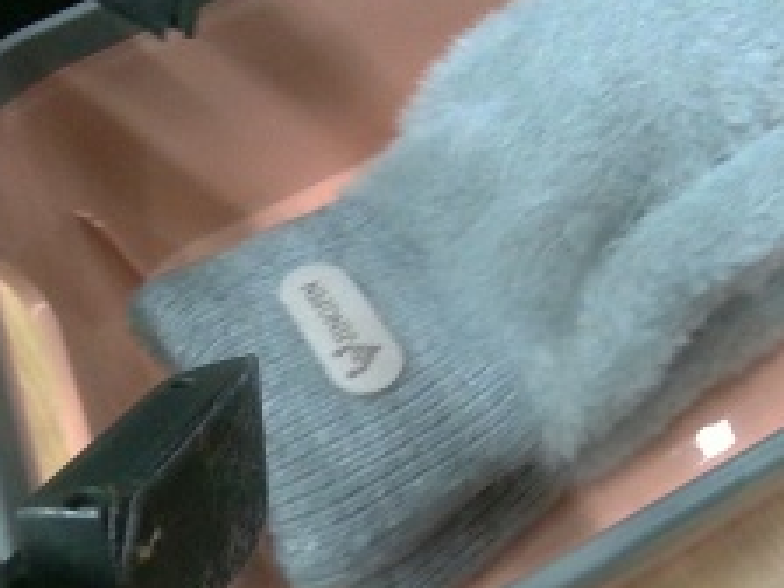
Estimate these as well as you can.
[request] Which side of the pink tray at pixel (124, 148) would you tap to send it toward the middle of the picture, right or left?
[reply] left
[request] To hide the part of the pink tray at pixel (124, 148), which half of the photo should you cover, the right or left?
[reply] left
